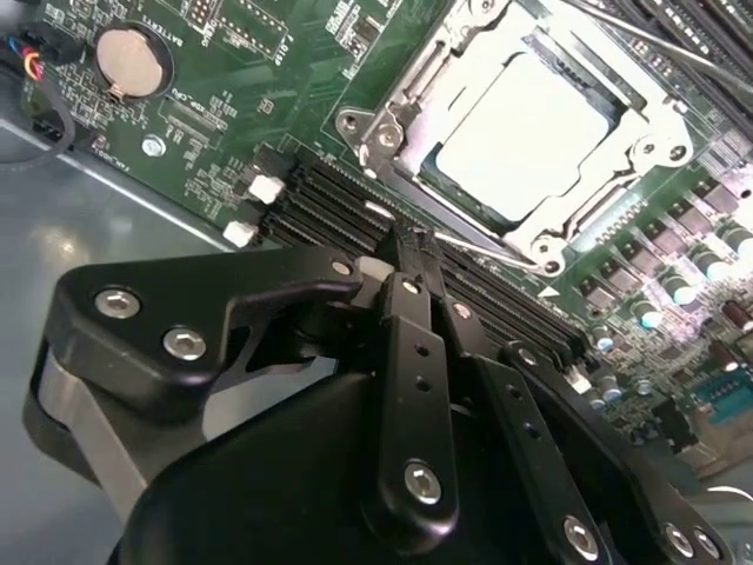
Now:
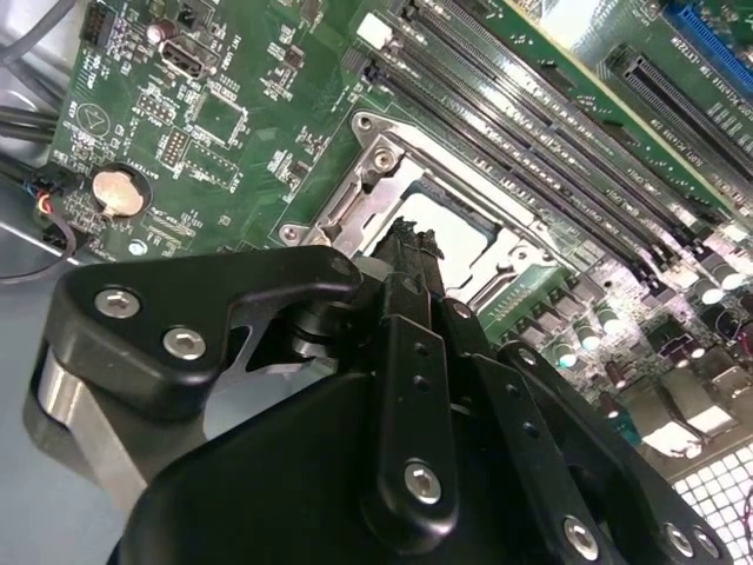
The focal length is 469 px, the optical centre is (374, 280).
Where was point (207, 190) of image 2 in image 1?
[246, 61]
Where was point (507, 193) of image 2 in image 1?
[637, 62]
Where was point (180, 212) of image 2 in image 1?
[209, 95]
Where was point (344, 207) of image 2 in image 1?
[425, 79]
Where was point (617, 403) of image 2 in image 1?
[732, 354]
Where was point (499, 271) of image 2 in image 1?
[614, 174]
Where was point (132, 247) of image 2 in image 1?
[146, 145]
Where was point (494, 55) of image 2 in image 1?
out of view
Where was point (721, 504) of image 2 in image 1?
out of view
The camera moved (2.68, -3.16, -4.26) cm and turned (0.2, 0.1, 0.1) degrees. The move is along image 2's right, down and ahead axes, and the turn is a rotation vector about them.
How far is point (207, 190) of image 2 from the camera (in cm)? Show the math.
In image 1: (246, 61)
Lens distortion: small
Corrected for the turn = (246, 61) rotated by (-0.2, -0.1, -0.1) degrees = (245, 63)
Parallax in y = 63 - 190 = -127 px
Pixels from centre = 63 - 280 = -217 px
Depth = (focal length * move down - pixels from centre * move ahead) / parallax = (469 * (-3.16) - (-217) * (-4.26)) / (-127) = (-1482.04 - 924.42) / (-127) = -2406.46 / (-127) = 18.9 cm
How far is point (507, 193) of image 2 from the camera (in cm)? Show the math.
In image 1: (637, 62)
Lens distortion: small
Corrected for the turn = (637, 62) rotated by (-0.2, -0.1, -0.1) degrees = (635, 64)
Parallax in y = 64 - 193 = -129 px
Pixels from centre = 64 - 280 = -216 px
Depth = (focal length * move down - pixels from centre * move ahead) / parallax = (469 * (-3.16) - (-216) * (-4.26)) / (-129) = (-1482.04 - 920.16) / (-129) = -2402.2 / (-129) = 18.6 cm
